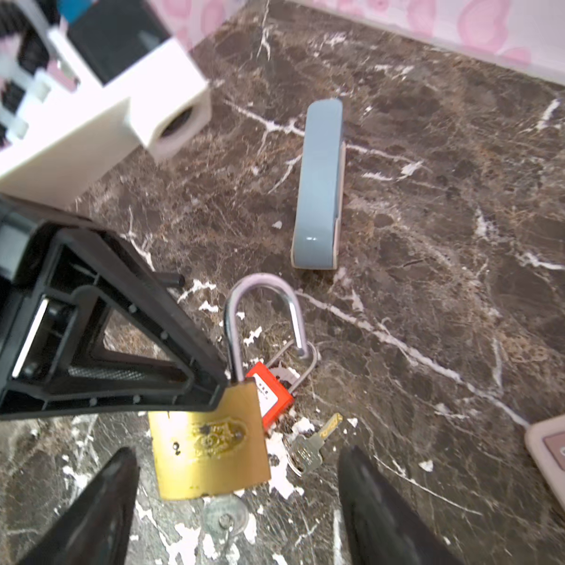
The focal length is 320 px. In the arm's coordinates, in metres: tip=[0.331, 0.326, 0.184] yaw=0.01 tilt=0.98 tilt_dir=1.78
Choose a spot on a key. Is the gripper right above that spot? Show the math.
Key: at (308, 453)
Where the gripper would land: (263, 464)
Error right in the image ≈ 0.007 m
Error up in the image ≈ 0.006 m
Image right, in the arm's axes = (cos(yaw), sin(yaw)) = (cos(0.01), sin(0.01)) = (1.000, 0.010)
Image up, in the arm's axes = (-sin(yaw), cos(yaw)) = (-0.010, 1.000)
Move = error right × image right + error up × image up = 0.007 × (1.000, 0.010) + 0.006 × (-0.010, 1.000) = (0.007, 0.006) m
Target = tip + move = (0.331, 0.326) + (0.007, 0.006) = (0.338, 0.332) m
Length of the move = √(0.007² + 0.006²) = 0.009 m
Lined up (within 0.02 m)? 0.009 < 0.02, so yes
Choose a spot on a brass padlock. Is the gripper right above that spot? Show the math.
Brass padlock: at (208, 450)
Where the gripper would land: (263, 464)
Error right in the image ≈ -0.021 m
Error up in the image ≈ 0.005 m
Image right, in the arm's axes = (cos(yaw), sin(yaw)) = (cos(0.01), sin(0.01)) = (1.000, 0.010)
Image up, in the arm's axes = (-sin(yaw), cos(yaw)) = (-0.010, 1.000)
Move = error right × image right + error up × image up = -0.021 × (1.000, 0.010) + 0.005 × (-0.010, 1.000) = (-0.021, 0.005) m
Target = tip + move = (0.331, 0.326) + (-0.021, 0.005) = (0.310, 0.331) m
Length of the move = √((-0.021)² + 0.005²) = 0.022 m
Lined up (within 0.02 m)? 0.022 ≥ 0.02, so no
